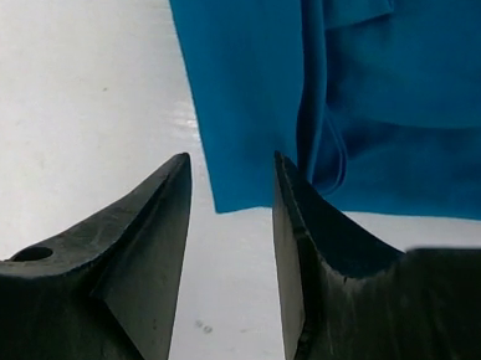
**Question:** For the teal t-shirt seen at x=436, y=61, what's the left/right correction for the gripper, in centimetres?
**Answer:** Just about 7.1cm to the right.

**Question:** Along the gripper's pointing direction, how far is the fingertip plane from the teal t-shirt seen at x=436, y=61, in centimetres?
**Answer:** The teal t-shirt seen at x=436, y=61 is 4.1cm ahead.

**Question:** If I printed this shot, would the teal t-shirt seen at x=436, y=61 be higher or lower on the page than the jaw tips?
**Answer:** In the shot, the teal t-shirt seen at x=436, y=61 appears higher than the jaw tips.

